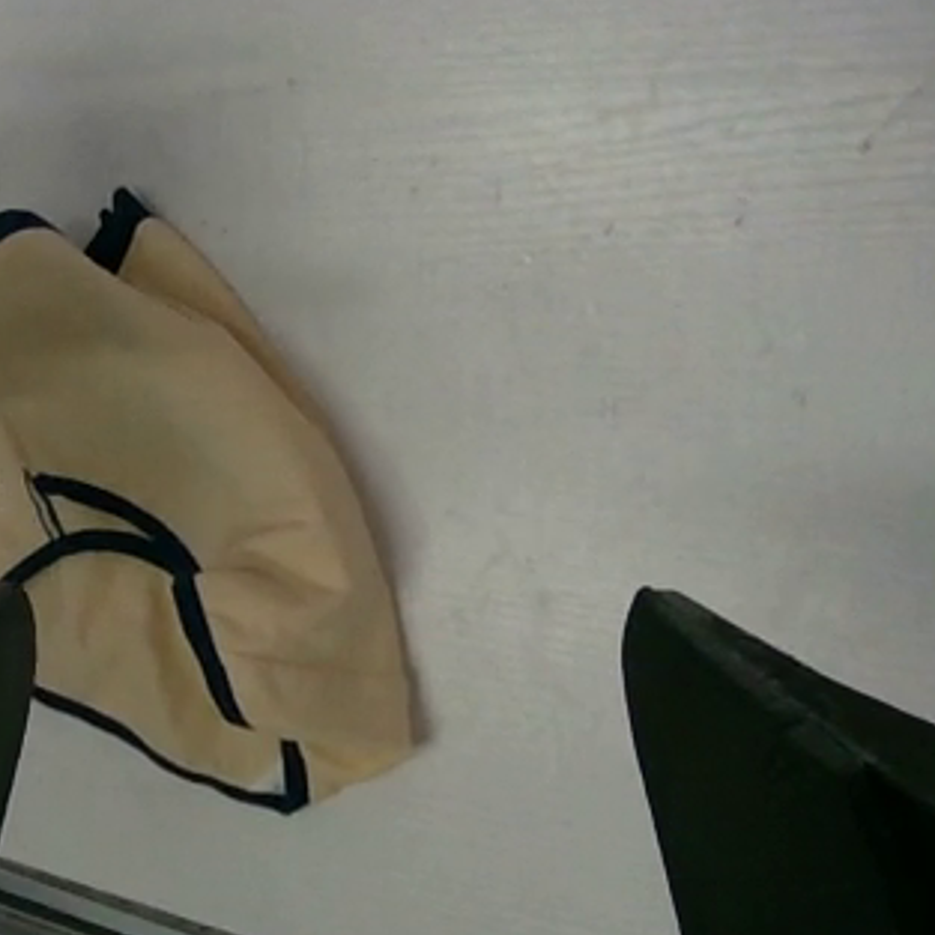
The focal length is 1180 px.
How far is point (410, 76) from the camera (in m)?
0.363
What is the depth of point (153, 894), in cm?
47.3
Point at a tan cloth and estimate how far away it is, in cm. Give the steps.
Position in the image: (132, 455)
Endpoints: (4, 216), (267, 806)
Size in pixels = sqrt((267 - 4)^2 + (806 - 216)^2) = 646 px
Physical size: about 23.4 cm
Distance = focal length * physical size / size in pixels = 1180 * 23.4 / 646 = 42.7 cm
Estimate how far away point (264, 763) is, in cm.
43.0
